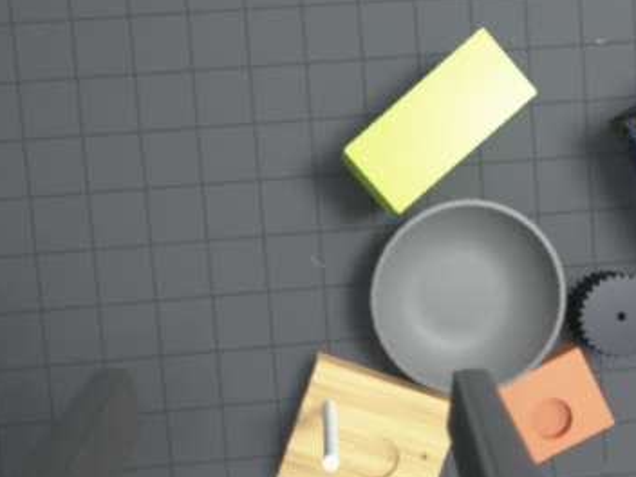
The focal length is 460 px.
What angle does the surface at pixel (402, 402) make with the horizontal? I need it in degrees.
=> 0
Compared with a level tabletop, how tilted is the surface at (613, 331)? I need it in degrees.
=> 0
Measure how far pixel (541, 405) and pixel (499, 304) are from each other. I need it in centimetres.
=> 6.7
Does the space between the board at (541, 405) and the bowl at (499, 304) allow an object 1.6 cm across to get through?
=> No
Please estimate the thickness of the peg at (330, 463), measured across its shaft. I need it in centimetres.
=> 0.7
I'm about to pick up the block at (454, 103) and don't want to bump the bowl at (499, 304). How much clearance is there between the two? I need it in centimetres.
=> 0.9
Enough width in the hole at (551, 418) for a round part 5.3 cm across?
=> No
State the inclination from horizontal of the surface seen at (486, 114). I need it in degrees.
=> 0
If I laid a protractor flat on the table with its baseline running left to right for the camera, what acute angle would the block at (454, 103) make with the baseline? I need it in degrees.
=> 41
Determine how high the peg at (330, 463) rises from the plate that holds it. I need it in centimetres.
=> 6.2
